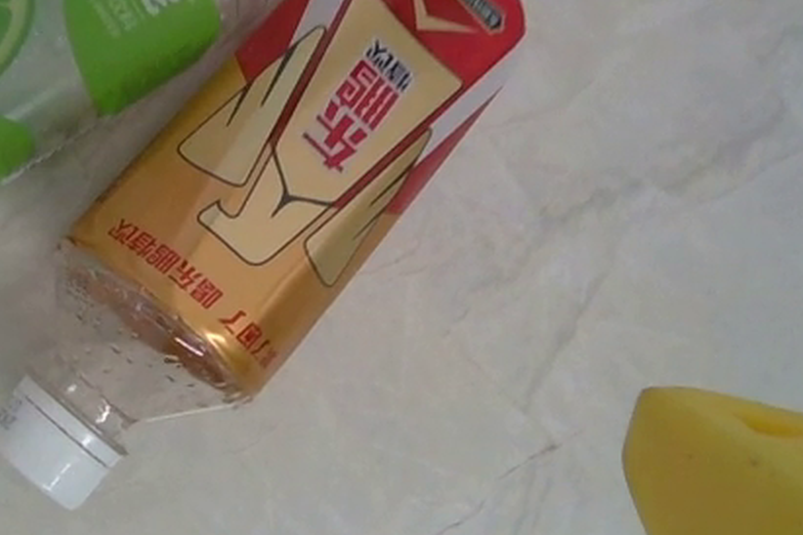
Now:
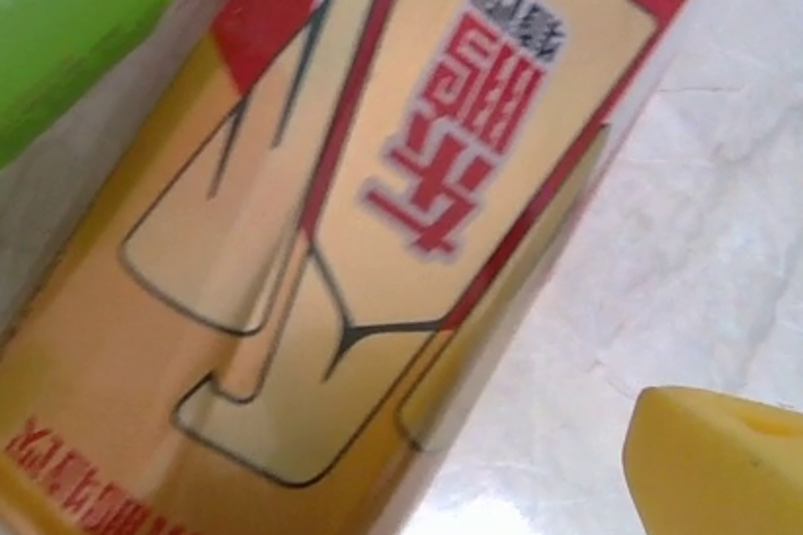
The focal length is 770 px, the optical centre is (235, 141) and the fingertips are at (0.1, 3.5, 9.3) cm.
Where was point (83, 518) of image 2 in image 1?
[147, 258]
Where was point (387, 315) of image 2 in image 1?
[306, 193]
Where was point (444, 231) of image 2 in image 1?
[339, 160]
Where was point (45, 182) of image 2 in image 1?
[115, 143]
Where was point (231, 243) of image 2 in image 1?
[234, 146]
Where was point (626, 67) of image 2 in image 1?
[443, 101]
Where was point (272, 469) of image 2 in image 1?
[241, 252]
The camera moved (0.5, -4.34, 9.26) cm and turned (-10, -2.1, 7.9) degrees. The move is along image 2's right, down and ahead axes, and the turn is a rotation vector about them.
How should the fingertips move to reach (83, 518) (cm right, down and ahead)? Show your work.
In image 1: (147, 258)
Lens distortion: small
Corrected for the turn = (147, 258) rotated by (10, 2.1, -7.9) degrees = (184, 132)
Disparity in y = 132 − 518 = -386 px
Pixels from centre = 132 − 141 = -9 px
Depth = (focal length × move down − pixels from centre × move ahead) / disparity = (770 × (-4.34) − (-9) × 9.26) / (-386) = (-3341.8 − (-83.34)) / (-386) = -3258.46 / (-386) = 8.4 cm
Right of the camera = (x − centre x) × depth / focal length = (83 − 235) × 8.4 / 770 = -1.7 cm
Down from the camera = (y − centre y) × depth / focal length = (518 − 141) × 8.4 / 770 = 4.1 cm
Offset = (right, down, depth) − fingertips = (-1.7, 4.1, 8.4) − (0.1, 3.5, 9.3) = (-1.8, 0.6, -0.9) cm
Between the fingers? yes
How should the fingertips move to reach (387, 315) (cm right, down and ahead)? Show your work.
In image 1: (306, 193)
Lens distortion: small
Corrected for the turn = (306, 193) rotated by (10, 2.1, -7.9) degrees = (332, 46)
Disparity in y = 46 − 315 = -269 px
Pixels from centre = 46 − 141 = -95 px
Depth = (focal length × move down − pixels from centre × move ahead) / disparity = (770 × (-4.34) − (-95) × 9.26) / (-269) = (-3341.8 − (-879.7)) / (-269) = -2462.1 / (-269) = 9.2 cm
Right of the camera = (x − centre x) × depth / focal length = (387 − 235) × 9.2 / 770 = 1.8 cm
Down from the camera = (y − centre y) × depth / focal length = (315 − 141) × 9.2 / 770 = 2.1 cm
Offset = (right, down, depth) − fingertips = (1.8, 2.1, 9.2) − (0.1, 3.5, 9.3) = (1.7, -1.4, -0.1) cm
Between the fingers? maybe
